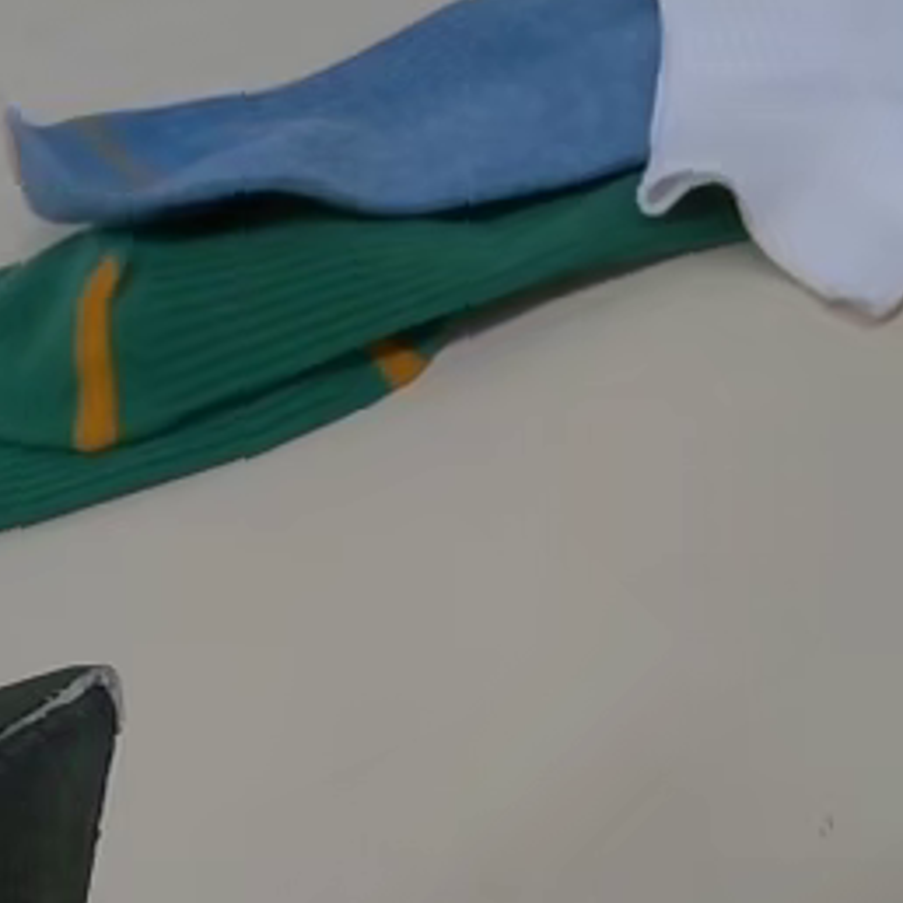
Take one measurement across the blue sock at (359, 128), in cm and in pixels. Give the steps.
Physical span ≈ 13.7 cm
Endpoints: (38, 209), (656, 54)
Span in pixels = √((656 - 38)² + (209 - 54)²) = 637 px
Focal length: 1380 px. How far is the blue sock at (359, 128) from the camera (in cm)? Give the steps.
Depth = focal length × physical span / span in pixels = 1380 × 13.7 / 637 = 29.7 cm
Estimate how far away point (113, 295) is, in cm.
25.2
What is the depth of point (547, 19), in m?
0.310
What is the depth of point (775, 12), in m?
0.295
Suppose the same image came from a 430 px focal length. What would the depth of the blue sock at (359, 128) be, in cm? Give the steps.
Depth = focal length × physical span / span in pixels = 430 × 13.7 / 637 = 9.2 cm
